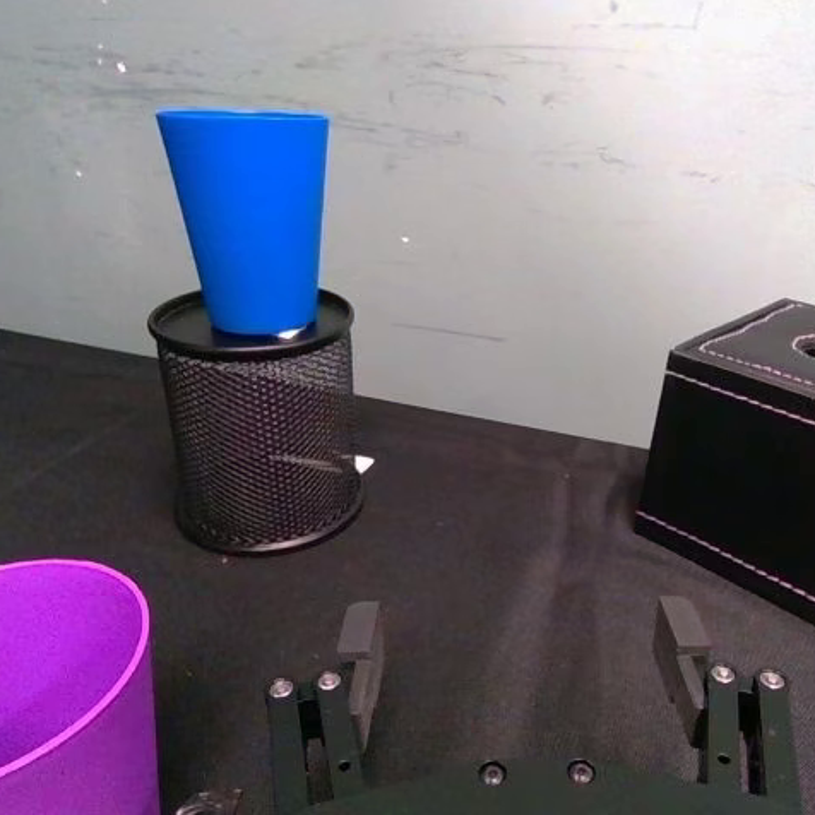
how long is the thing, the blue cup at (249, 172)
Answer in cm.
8.4

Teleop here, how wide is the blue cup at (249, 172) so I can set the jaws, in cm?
5.0

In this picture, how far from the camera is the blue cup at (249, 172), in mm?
239

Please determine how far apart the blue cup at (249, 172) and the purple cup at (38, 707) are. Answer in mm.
178

